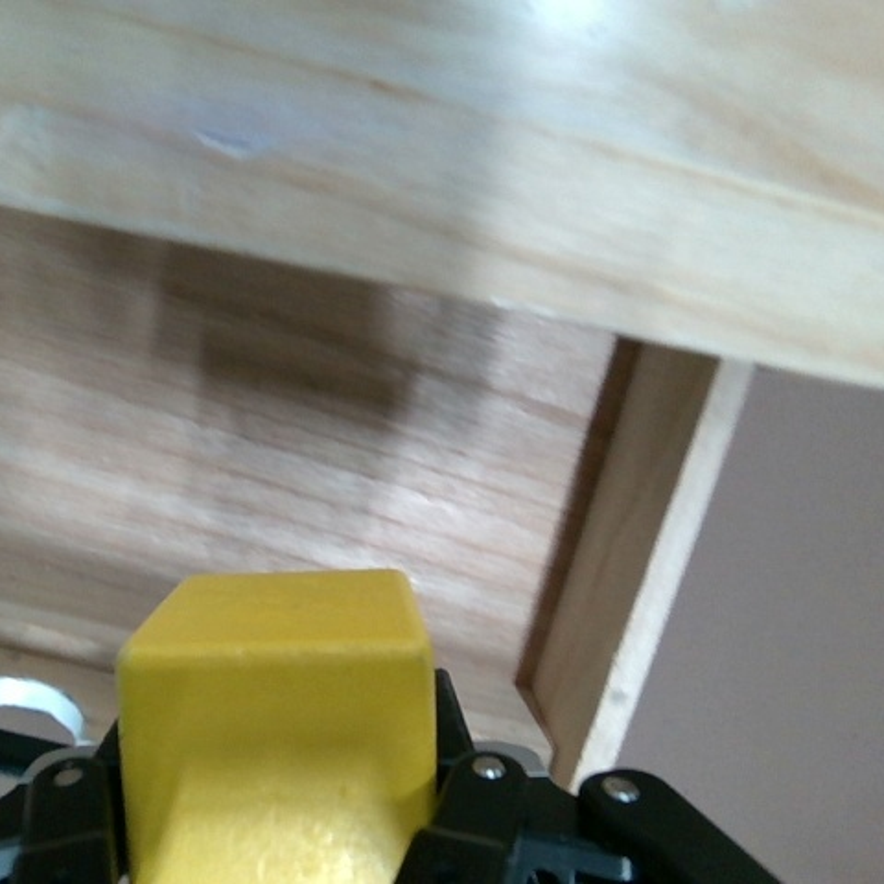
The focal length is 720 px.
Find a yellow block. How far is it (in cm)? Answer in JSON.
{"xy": [279, 728], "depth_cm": 10.9}
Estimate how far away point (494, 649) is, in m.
0.248
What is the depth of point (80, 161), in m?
0.137
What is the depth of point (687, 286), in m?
0.138
